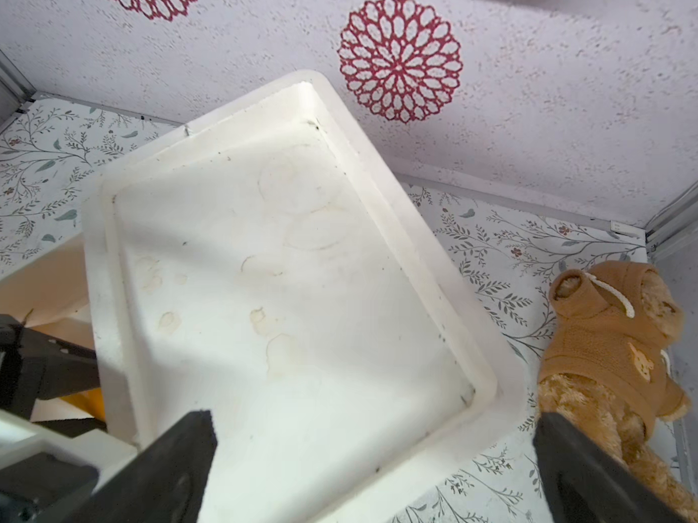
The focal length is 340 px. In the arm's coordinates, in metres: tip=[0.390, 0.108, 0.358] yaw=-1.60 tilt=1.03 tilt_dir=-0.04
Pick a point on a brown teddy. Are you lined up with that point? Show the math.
Brown teddy: at (616, 354)
Where the gripper would land if lowered straight down: (372, 451)
Error right in the image ≈ 0.261 m
Error up in the image ≈ 0.092 m
Image right, in the arm's axes = (cos(yaw), sin(yaw)) = (cos(-1.60), sin(-1.60)) = (-0.029, -1.000)
Image up, in the arm's axes = (-sin(yaw), cos(yaw)) = (1.000, -0.029)
Move = error right × image right + error up × image up = 0.261 × (-0.029, -1.000) + 0.092 × (1.000, -0.029) = (0.084, -0.264) m
Goal = tip + move = (0.390, 0.108) + (0.084, -0.264) = (0.474, -0.156) m
Length of the move = √(0.084² + (-0.264)²) = 0.277 m
Lined up (within 0.02 m)? 0.277 ≥ 0.02, so no
